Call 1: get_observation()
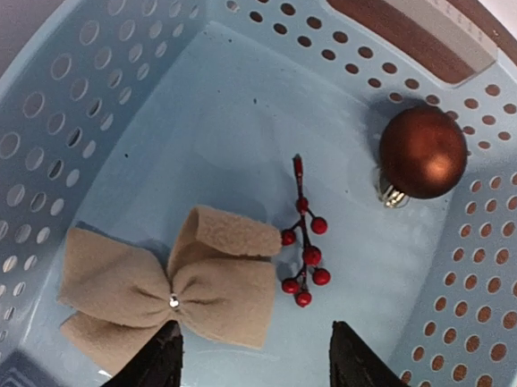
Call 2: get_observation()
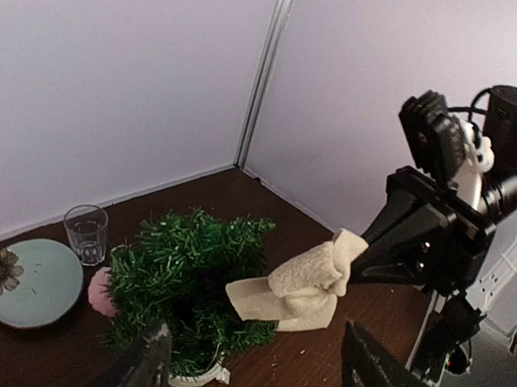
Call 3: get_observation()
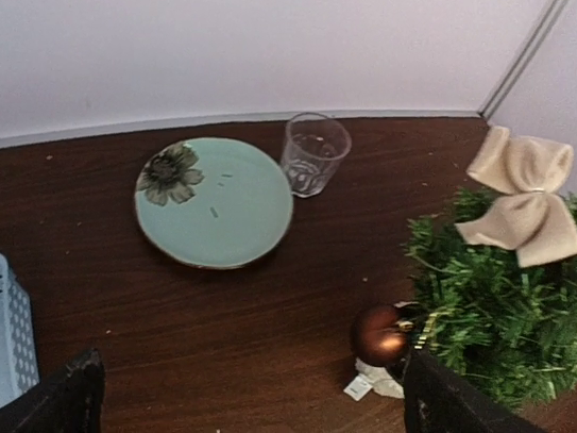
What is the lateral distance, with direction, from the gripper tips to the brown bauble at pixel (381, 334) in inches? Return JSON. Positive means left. {"left_in": -3.5}
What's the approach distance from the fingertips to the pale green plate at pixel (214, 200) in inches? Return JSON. {"result_in": 13.5}
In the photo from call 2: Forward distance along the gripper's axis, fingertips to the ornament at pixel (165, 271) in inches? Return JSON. {"result_in": 5.1}
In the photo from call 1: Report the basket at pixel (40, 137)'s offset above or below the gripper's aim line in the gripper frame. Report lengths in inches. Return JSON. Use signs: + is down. {"down_in": -2.6}
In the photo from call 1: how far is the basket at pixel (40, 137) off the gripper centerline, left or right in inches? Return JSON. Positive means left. {"left_in": 2.9}
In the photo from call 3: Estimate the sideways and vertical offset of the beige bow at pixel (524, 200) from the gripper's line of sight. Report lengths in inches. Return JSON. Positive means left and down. {"left_in": -6.8, "down_in": -0.2}
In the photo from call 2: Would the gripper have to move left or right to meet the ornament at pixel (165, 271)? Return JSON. {"result": "left"}
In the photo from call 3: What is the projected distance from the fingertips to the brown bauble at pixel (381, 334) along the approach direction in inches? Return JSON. {"result_in": 3.9}
